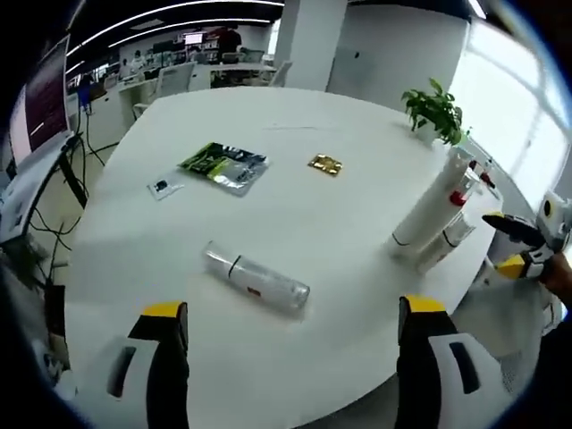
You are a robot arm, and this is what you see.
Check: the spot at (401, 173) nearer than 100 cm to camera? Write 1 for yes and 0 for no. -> 1
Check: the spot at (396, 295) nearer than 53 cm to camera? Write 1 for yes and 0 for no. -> 1
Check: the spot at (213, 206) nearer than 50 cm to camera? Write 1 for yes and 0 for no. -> 1
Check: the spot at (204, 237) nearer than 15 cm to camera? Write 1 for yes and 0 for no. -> 0
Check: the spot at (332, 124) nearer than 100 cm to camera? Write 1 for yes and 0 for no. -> 1
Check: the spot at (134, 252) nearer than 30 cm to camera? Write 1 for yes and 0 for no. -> 1
